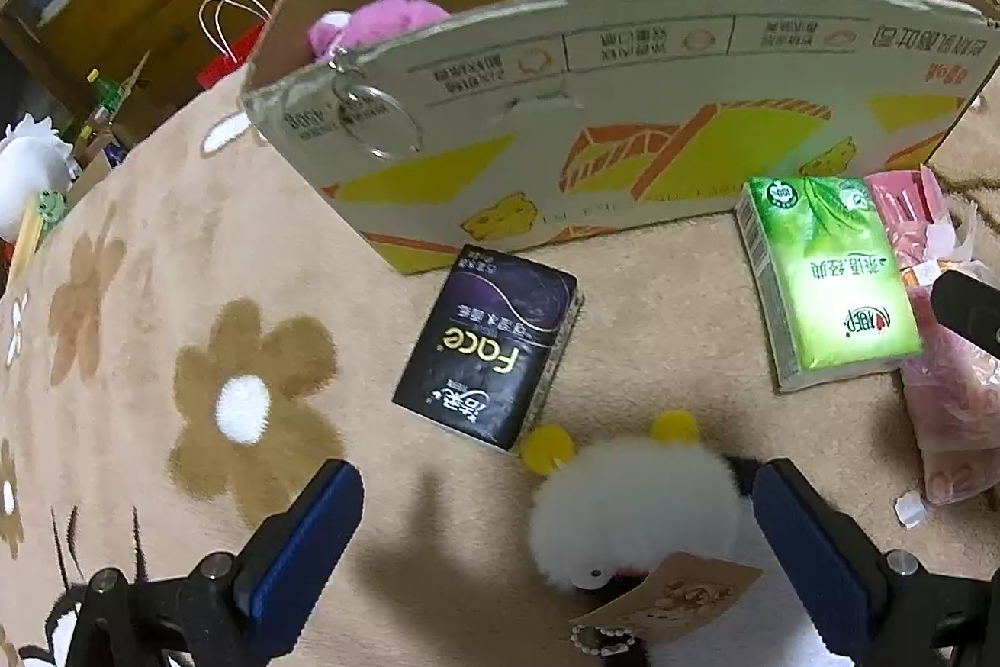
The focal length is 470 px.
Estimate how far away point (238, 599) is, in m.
0.054
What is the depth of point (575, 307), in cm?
16.8
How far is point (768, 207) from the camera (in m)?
0.148
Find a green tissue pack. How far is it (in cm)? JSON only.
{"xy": [829, 274], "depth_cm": 13.6}
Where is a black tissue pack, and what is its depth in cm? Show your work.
Pixel: (490, 346)
Opposite edges: (455, 430), (527, 259)
Size in pixels = √((527 − 455)² + (430 − 259)²) = 186 px
True size ≈ 6.2 cm
Depth = focal length × true size / size in pixels = 470 × 6.2 / 186 = 15.7 cm
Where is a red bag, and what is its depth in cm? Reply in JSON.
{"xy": [228, 50], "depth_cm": 53.9}
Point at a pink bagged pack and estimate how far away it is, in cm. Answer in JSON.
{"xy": [955, 411], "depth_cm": 12.1}
